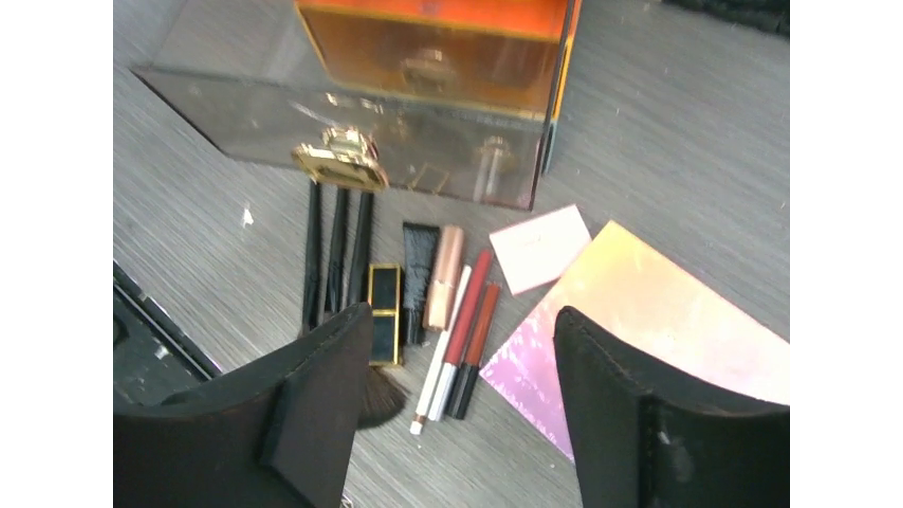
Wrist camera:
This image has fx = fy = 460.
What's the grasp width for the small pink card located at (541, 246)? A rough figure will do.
5 centimetres
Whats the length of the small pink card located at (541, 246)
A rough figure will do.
7 centimetres
